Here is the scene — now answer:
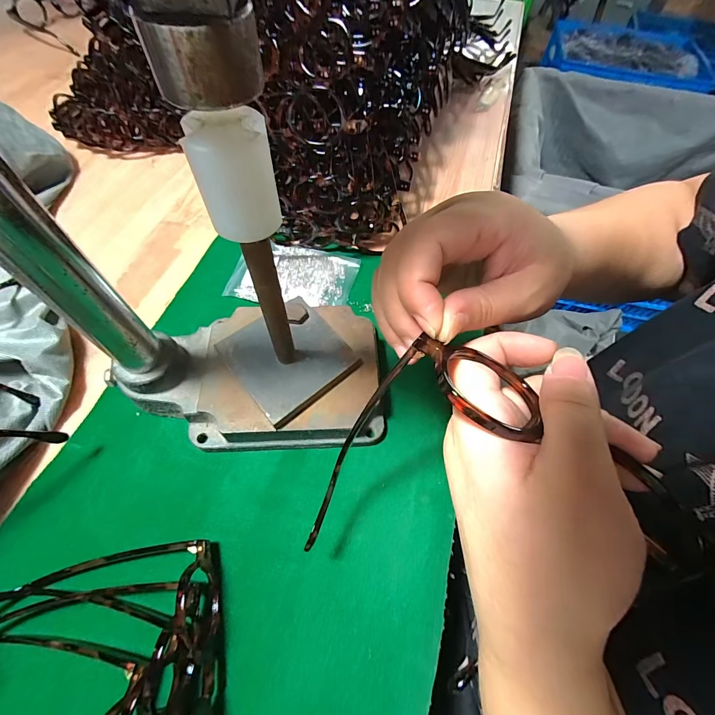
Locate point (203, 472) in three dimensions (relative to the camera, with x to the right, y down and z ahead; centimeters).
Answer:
(-11.3, 8.4, 25.6)

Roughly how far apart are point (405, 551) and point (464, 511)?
0.13m

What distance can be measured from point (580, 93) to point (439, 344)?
111.1 cm

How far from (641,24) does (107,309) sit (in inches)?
106.30

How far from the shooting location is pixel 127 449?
0.26 metres

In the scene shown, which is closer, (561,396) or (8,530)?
(561,396)

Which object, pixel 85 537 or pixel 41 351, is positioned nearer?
pixel 85 537

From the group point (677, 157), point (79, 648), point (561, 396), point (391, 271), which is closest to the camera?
point (561, 396)

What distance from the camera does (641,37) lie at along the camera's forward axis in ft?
5.40

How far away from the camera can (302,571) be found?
9.01 inches

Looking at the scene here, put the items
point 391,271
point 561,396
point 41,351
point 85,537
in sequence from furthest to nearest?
point 41,351 > point 85,537 > point 391,271 > point 561,396

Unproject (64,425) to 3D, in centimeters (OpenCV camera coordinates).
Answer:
(-22.9, 5.3, 27.4)

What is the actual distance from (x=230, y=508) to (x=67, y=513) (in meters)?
0.11

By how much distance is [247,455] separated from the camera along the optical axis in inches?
10.36

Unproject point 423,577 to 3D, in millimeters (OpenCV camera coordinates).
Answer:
(43, 143, 227)

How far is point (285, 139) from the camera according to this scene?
303 mm

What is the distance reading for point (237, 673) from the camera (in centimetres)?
20.4

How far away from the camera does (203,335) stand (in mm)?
282

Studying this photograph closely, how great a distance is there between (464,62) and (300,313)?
0.47m

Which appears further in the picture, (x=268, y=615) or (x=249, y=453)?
(x=249, y=453)

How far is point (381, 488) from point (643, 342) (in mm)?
201

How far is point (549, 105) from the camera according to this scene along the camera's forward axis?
2.931 ft

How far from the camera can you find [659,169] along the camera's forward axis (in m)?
0.95
